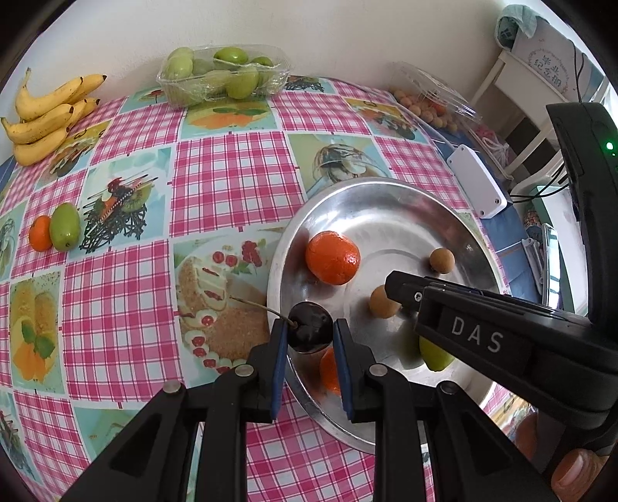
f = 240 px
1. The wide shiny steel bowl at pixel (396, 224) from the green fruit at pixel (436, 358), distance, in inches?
5.3
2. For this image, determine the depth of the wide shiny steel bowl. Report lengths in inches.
8.8
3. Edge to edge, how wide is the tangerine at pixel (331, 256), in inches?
1.5
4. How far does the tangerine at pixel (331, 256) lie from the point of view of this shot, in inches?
6.3
